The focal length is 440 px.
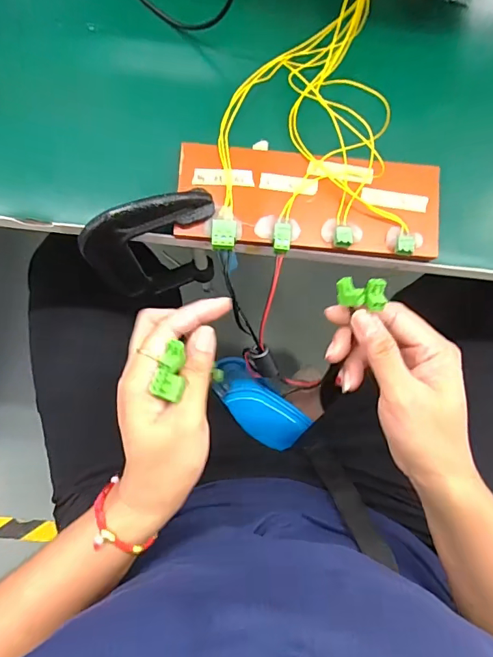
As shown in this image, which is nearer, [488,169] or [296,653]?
[296,653]

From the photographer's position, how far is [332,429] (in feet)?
1.675

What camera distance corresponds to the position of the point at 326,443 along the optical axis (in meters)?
0.480

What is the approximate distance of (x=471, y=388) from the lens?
0.503 m

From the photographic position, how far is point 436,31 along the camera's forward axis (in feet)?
1.430

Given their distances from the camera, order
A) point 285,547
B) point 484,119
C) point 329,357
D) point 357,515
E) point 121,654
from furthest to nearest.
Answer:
point 484,119, point 357,515, point 329,357, point 285,547, point 121,654

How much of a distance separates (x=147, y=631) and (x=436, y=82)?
0.535m

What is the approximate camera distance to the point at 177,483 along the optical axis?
284mm

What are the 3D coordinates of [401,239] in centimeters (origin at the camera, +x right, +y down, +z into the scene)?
(11.3, -6.5, 31.9)

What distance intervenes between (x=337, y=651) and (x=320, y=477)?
0.223 m

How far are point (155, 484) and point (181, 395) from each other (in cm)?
5.8

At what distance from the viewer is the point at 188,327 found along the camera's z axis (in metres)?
0.295

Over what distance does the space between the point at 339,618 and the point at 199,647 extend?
0.069 meters

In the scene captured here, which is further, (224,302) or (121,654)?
(224,302)

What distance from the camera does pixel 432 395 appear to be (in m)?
0.282

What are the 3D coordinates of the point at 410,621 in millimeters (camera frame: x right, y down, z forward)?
(83, 149, 222)

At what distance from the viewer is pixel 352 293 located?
0.965 ft

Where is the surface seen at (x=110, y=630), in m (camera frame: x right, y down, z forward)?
(-0.064, 0.141, 0.205)

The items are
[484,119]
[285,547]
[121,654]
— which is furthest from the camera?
[484,119]

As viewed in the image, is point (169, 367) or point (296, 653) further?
point (169, 367)

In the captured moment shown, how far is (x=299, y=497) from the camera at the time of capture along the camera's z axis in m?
0.391

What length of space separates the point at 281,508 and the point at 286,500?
14 mm

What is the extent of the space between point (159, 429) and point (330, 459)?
23.3 cm
